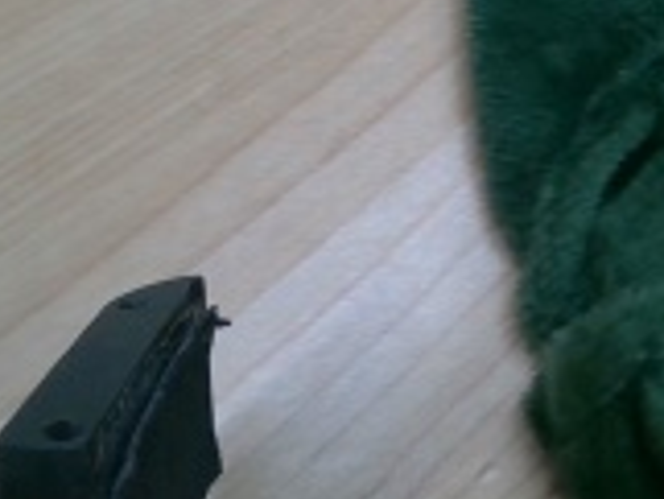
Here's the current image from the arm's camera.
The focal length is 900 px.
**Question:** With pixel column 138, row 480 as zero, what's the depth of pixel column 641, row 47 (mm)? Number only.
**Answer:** 76

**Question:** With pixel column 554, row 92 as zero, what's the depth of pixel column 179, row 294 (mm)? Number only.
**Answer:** -62

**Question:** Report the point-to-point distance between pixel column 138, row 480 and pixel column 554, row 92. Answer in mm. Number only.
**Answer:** 108

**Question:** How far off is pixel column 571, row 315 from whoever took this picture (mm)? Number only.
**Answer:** 143

